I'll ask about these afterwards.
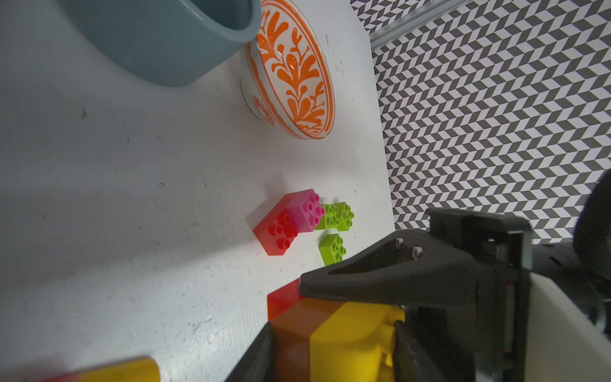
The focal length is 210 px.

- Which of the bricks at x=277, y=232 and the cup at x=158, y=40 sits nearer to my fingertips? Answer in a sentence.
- The answer is the bricks.
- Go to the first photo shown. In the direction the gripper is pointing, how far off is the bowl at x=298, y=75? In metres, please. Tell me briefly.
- 0.222 m in the pointing direction.
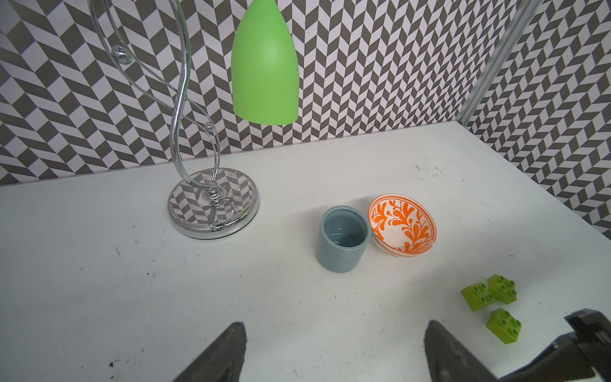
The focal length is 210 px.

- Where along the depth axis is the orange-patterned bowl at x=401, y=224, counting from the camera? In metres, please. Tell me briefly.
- 0.397 m or so.
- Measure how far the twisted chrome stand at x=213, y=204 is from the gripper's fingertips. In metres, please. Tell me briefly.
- 0.338 m from the fingertips.
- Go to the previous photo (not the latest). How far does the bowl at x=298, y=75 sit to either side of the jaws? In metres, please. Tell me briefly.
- Around 0.030 m to the left.
